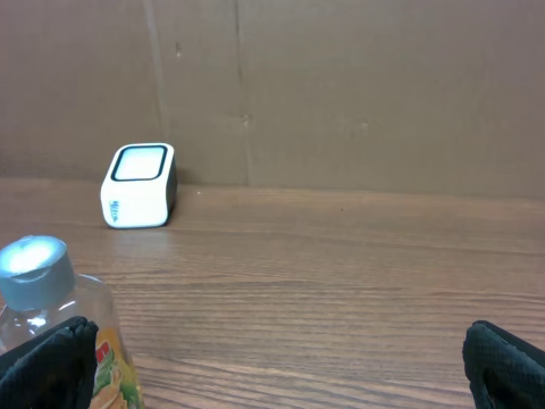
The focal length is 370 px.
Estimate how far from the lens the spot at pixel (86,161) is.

70.6 cm.

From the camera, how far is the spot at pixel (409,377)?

29.1 cm.

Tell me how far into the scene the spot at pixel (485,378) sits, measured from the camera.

8.4 cm.

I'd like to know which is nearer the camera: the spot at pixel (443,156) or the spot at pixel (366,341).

The spot at pixel (366,341).

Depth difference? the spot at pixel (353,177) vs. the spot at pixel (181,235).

10.5 cm.

